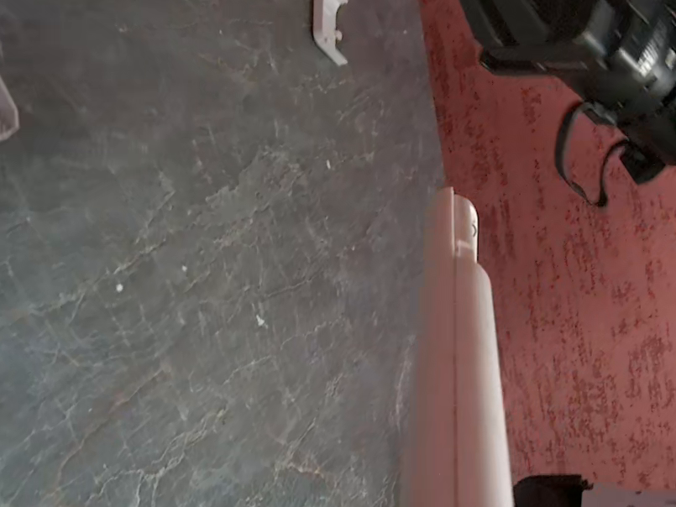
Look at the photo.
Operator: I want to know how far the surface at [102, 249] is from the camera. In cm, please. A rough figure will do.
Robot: 27cm.
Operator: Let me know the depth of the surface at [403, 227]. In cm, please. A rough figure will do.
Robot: 55cm.
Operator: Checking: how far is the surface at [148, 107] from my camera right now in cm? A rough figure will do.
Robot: 30cm.
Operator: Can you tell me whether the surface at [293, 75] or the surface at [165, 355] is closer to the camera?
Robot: The surface at [165, 355].
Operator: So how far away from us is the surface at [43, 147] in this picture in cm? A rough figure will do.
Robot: 25cm.
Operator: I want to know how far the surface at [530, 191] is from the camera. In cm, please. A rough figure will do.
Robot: 69cm.
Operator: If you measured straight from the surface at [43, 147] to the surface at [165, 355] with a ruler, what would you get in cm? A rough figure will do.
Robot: 10cm.
